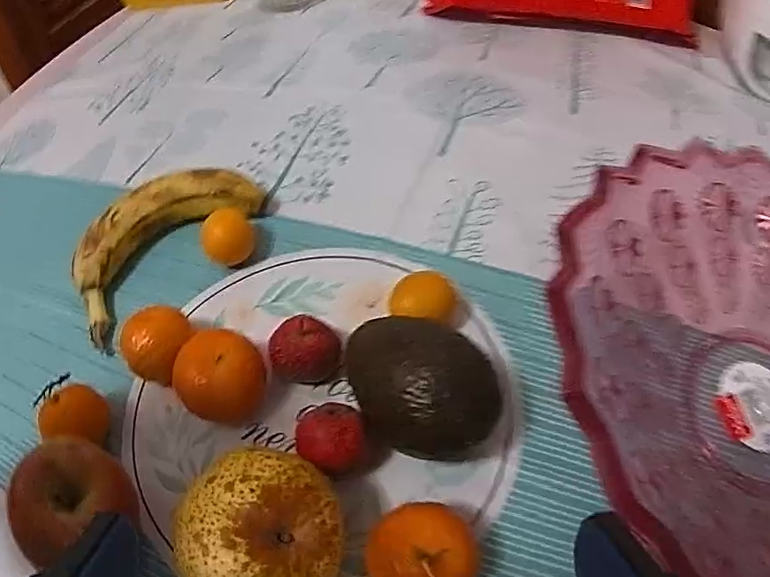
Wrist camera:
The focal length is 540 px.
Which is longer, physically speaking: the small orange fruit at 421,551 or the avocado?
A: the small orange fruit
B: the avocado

B: the avocado

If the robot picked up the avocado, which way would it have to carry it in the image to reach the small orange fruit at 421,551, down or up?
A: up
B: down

B: down

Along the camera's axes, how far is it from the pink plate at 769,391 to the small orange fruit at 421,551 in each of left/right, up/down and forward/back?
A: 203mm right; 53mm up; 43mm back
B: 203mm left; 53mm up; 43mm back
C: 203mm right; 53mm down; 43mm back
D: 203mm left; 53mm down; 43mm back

D: 203mm left; 53mm down; 43mm back

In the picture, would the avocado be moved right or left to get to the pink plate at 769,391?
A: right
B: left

A: right

